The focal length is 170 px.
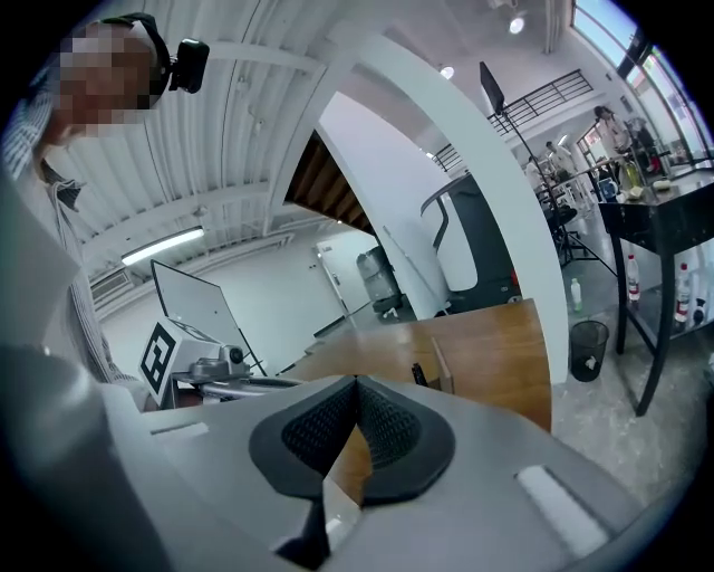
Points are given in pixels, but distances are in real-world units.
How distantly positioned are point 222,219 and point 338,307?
2.953 m

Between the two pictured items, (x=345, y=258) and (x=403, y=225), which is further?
(x=345, y=258)

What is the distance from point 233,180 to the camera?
64.59 inches

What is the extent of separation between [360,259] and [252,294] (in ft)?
7.410

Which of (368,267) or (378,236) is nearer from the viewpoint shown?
(378,236)

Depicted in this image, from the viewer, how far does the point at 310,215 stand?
3.226m

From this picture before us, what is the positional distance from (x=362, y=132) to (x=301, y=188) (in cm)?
117.8

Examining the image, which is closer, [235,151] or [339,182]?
[235,151]

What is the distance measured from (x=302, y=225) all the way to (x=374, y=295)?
78.33 inches

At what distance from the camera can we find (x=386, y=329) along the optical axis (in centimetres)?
78.5

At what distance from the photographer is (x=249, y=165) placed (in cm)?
157.5

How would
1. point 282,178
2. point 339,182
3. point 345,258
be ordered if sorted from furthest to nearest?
point 345,258 → point 339,182 → point 282,178

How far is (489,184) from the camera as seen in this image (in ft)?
1.852

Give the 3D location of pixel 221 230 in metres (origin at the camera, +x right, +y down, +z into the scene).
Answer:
(-2.394, -1.006, 2.396)

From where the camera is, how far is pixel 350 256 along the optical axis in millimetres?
4437

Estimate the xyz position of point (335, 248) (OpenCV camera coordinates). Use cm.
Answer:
(-58.6, -101.6, 424.6)

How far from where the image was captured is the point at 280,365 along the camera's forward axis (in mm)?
2976

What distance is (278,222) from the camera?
2.909m

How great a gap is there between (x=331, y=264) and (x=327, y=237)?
2.586 ft

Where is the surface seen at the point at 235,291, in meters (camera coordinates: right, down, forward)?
(-2.406, 0.059, 2.899)

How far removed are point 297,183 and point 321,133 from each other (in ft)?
3.540

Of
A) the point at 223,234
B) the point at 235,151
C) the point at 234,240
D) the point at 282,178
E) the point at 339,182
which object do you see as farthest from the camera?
the point at 234,240

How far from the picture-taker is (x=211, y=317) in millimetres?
1199
